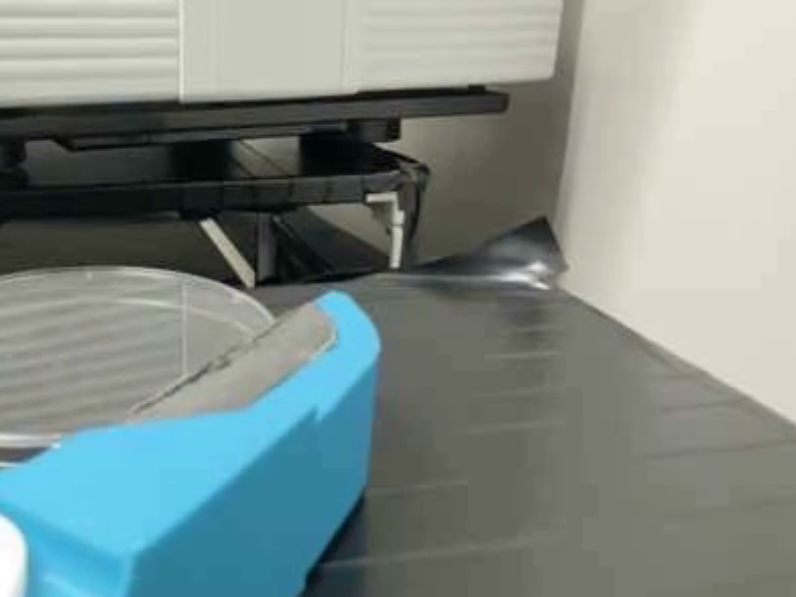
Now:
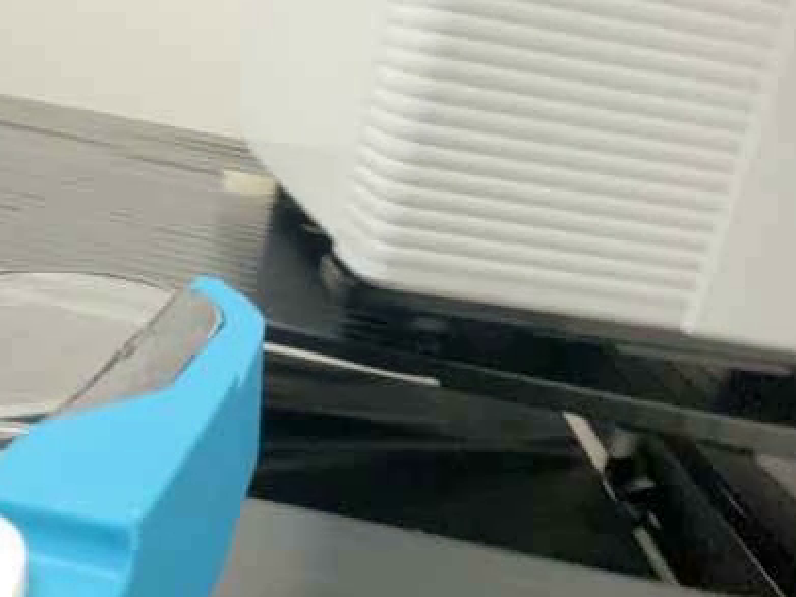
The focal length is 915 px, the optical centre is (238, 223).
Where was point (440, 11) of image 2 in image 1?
out of view
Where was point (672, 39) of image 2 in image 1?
out of view
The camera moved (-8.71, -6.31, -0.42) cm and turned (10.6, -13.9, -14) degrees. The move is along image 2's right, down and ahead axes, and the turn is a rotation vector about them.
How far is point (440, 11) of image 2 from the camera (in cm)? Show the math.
Match in image 1: out of view, so can't triangulate
Estimated depth ≈ 30.4 cm
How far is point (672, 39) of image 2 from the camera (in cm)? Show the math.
Match in image 1: out of view, so can't triangulate
Estimated depth ≈ 31.0 cm
